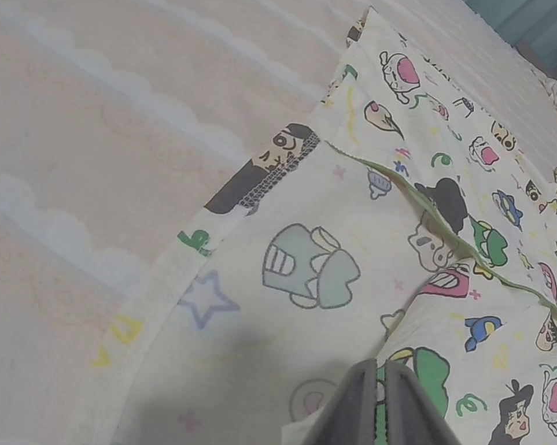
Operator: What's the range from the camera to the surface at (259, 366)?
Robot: 4.3 inches.
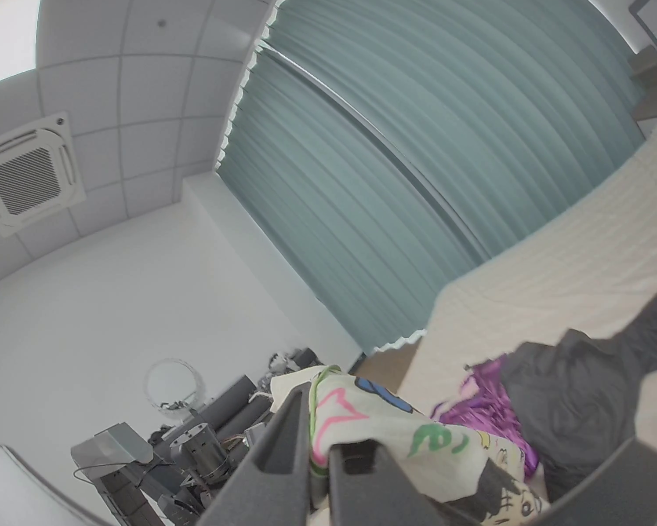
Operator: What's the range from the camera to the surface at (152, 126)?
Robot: 59.1 inches.
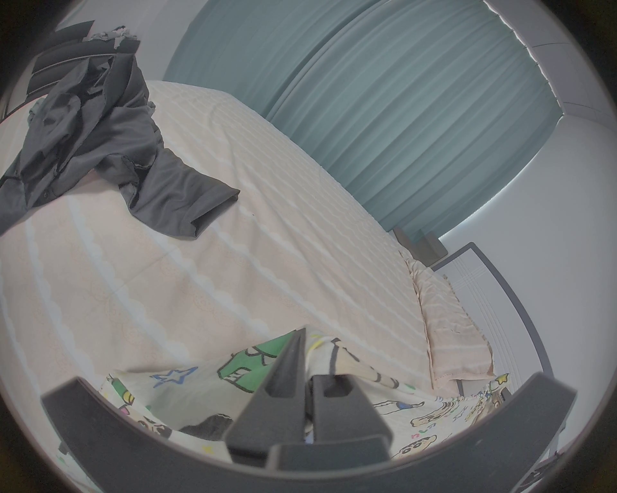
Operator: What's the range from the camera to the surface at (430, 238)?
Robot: 49.7 inches.
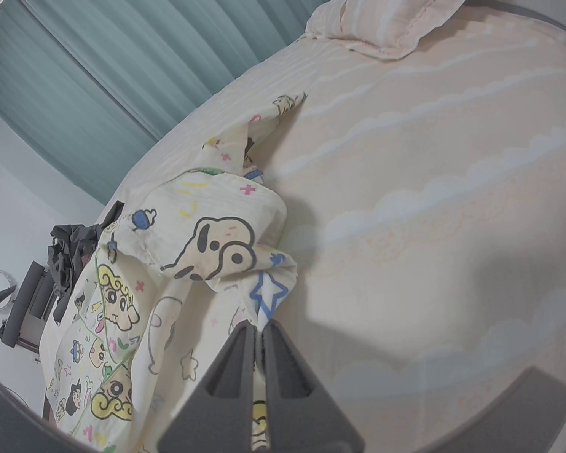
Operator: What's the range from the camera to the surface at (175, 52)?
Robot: 35.6 inches.
